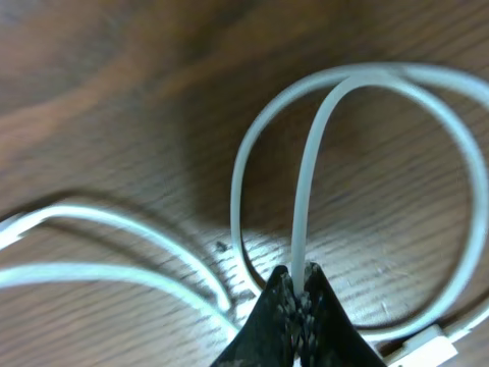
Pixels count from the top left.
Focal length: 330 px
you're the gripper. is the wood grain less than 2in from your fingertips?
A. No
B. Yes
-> A. No
